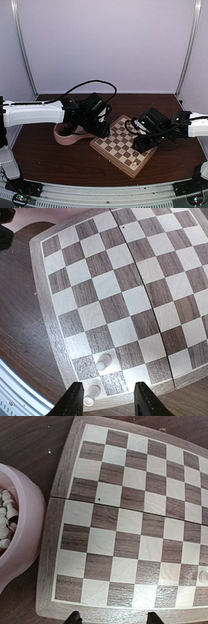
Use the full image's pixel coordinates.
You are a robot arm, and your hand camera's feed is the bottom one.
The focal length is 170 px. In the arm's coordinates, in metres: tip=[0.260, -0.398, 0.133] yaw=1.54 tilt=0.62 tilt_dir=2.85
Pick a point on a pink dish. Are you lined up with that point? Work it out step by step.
Pink dish: at (35, 532)
Going straight down, the gripper lands at: (98, 591)
Offset right in the image ≈ -0.074 m
Offset up in the image ≈ 0.065 m
Image right, in the arm's axes = (cos(yaw), sin(yaw)) = (cos(1.54), sin(1.54)) = (0.031, 1.000)
Image up, in the arm's axes = (-sin(yaw), cos(yaw)) = (-1.000, 0.031)
Move = offset right × image right + offset up × image up = -0.074 × (0.031, 1.000) + 0.065 × (-1.000, 0.031) = (-0.067, -0.072) m
Target = tip + move = (0.260, -0.398) + (-0.067, -0.072) = (0.193, -0.470) m
Length of the move = √((-0.067)² + (-0.072)²) = 0.098 m
Lined up (within 0.02 m)? 0.098 ≥ 0.02, so no
